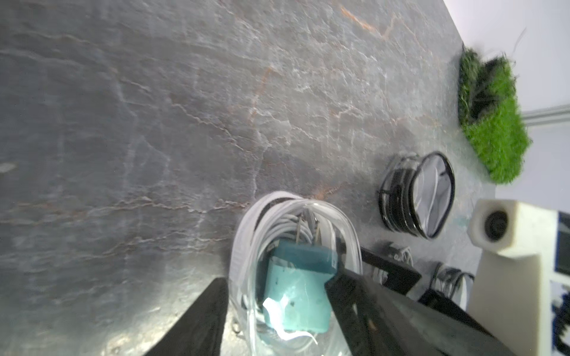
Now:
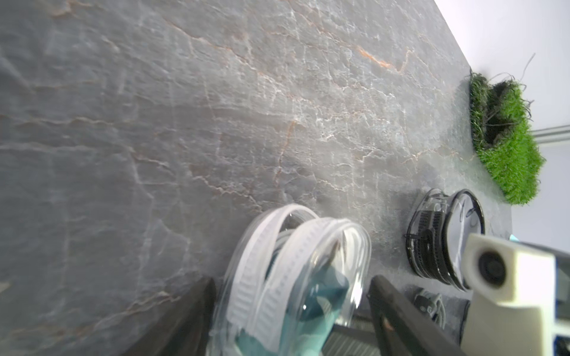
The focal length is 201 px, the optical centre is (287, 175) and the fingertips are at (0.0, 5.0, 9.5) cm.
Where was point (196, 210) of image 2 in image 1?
[175, 133]
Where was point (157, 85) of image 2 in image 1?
[138, 16]
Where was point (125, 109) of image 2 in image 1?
[108, 34]
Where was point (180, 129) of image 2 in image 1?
[159, 59]
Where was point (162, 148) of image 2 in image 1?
[143, 74]
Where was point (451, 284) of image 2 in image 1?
[418, 235]
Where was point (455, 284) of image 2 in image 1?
[421, 235]
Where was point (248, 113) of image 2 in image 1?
[224, 54]
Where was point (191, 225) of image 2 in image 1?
[170, 145]
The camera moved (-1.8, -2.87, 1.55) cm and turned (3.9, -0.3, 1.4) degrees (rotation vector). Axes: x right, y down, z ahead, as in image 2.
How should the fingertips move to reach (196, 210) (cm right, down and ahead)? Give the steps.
In image 1: (175, 133)
Lens distortion: small, but non-square pixels can throw off triangulation
Estimated depth ≈ 9.8 cm
Right of the camera = (x - centre x) · depth / focal length = (196 - 287) · 9.8 / 201 = -4.4 cm
Down from the camera = (y - centre y) · depth / focal length = (210 - 175) · 9.8 / 201 = 1.7 cm
From the fingertips = (right, down, depth) - fingertips = (-4.4, 1.7, 9.8) - (0.0, 5.0, 9.5) = (-4.4, -3.3, 0.3) cm
Between the fingers? no
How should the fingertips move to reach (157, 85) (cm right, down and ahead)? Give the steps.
In image 1: (138, 16)
Lens distortion: small, but non-square pixels can throw off triangulation
Estimated depth ≈ 9.2 cm
Right of the camera ≈ -6.0 cm
Down from the camera ≈ -3.9 cm
From the fingertips = (right, down, depth) - fingertips = (-6.0, -3.9, 9.2) - (0.0, 5.0, 9.5) = (-6.0, -8.9, -0.3) cm
Between the fingers? no
